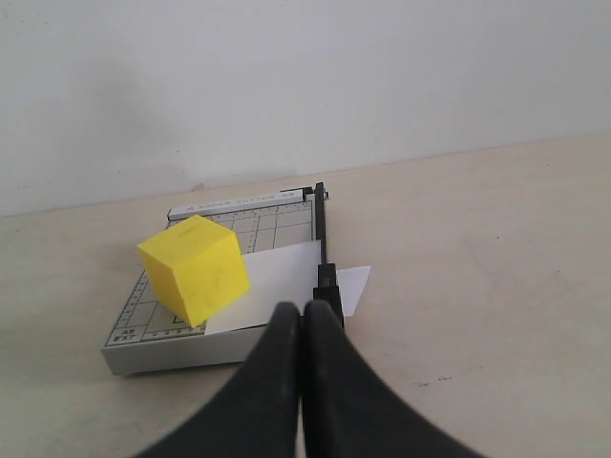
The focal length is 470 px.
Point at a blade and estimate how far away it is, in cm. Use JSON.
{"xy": [322, 224], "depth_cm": 48.6}
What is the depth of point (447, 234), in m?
0.511
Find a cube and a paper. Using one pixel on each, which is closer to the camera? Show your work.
Cube: pixel (196, 270), depth ≈ 37.1 cm
Paper: pixel (352, 284), depth ≈ 46.1 cm
Compare the depths: 37.1 < 46.1
Answer: cube
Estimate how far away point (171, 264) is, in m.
0.362
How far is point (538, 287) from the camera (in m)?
0.414
